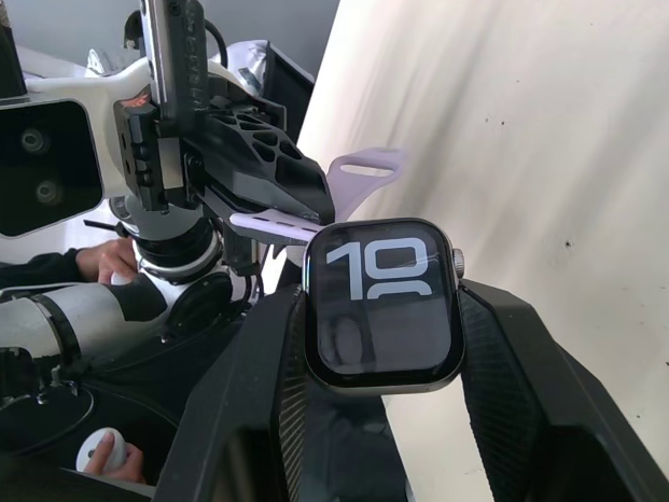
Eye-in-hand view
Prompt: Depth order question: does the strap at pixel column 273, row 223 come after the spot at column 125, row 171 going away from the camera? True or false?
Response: false

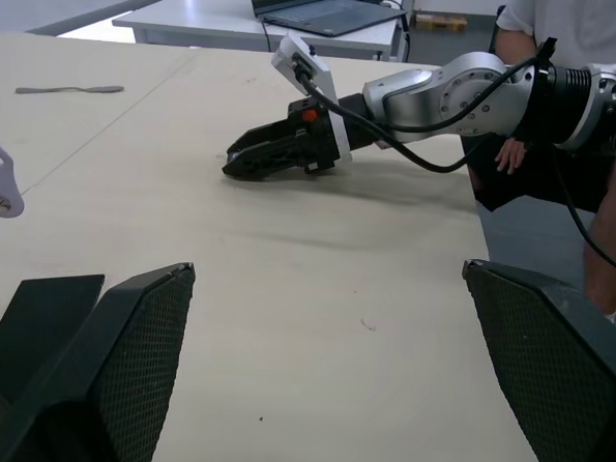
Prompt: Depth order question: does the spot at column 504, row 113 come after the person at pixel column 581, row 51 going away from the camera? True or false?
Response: false

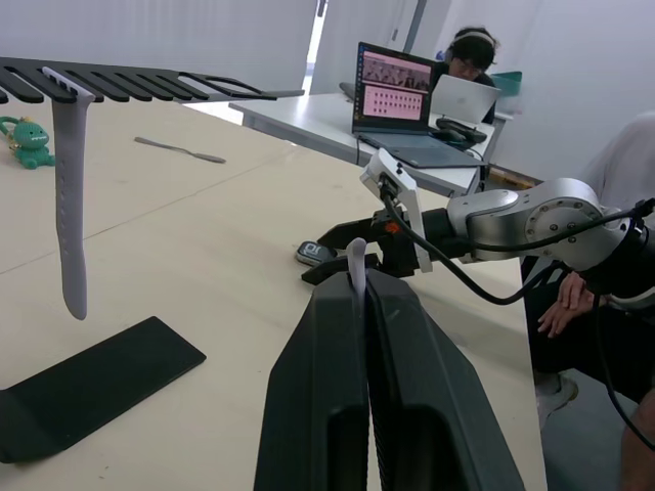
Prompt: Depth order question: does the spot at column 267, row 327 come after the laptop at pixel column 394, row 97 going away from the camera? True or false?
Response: false

